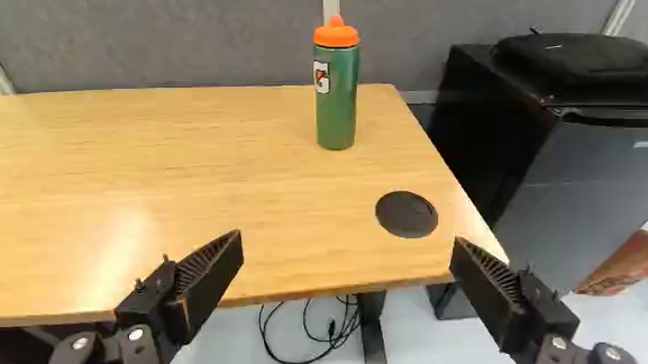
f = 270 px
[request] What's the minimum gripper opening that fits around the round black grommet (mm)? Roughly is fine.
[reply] 96 millimetres
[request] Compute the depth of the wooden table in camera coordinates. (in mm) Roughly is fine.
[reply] 469 millimetres
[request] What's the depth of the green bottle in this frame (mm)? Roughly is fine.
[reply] 465 millimetres
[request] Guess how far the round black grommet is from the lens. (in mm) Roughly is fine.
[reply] 412 millimetres
